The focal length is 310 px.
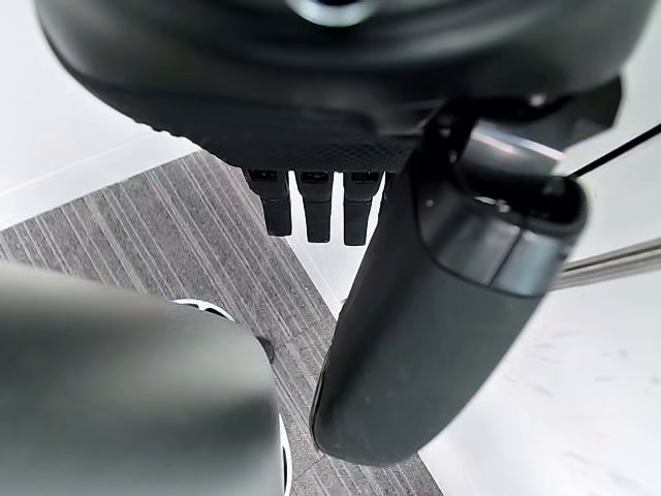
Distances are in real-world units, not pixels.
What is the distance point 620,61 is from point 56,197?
0.72 meters

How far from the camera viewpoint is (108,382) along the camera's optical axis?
9.6 centimetres

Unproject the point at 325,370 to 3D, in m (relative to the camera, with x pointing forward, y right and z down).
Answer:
(0.067, -0.004, 0.023)

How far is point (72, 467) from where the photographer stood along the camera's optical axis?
0.08 metres

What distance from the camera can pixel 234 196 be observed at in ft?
2.08

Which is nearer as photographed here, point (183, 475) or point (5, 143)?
point (183, 475)

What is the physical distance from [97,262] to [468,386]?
0.68 metres

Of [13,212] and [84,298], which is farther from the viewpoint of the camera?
[13,212]

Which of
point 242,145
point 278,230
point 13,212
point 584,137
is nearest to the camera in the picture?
point 584,137

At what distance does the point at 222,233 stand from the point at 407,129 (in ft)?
2.03

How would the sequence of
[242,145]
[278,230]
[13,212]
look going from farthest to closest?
[13,212], [278,230], [242,145]

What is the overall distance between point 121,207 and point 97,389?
612mm

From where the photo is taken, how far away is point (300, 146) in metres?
0.06

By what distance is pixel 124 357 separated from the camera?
4.11 inches

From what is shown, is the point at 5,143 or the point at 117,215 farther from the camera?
the point at 117,215

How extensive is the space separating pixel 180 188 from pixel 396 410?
671 mm

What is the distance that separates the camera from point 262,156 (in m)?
0.07

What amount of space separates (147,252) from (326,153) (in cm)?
61.9

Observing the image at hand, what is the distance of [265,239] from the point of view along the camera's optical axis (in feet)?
2.06

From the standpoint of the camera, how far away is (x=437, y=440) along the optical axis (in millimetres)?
457

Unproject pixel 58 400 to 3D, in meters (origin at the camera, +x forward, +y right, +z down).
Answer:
(0.085, -0.080, 0.038)

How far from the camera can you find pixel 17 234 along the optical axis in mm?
527

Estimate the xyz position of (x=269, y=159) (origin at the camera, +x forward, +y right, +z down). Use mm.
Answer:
(75, -18, -25)
